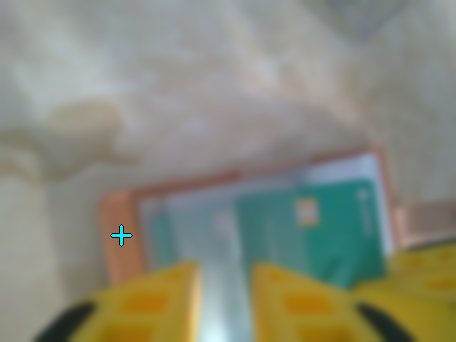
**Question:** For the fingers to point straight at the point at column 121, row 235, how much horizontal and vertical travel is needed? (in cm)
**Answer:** left by 3.8 centimetres; up by 0.7 centimetres

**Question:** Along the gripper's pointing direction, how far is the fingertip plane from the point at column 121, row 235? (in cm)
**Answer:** 1.2 centimetres

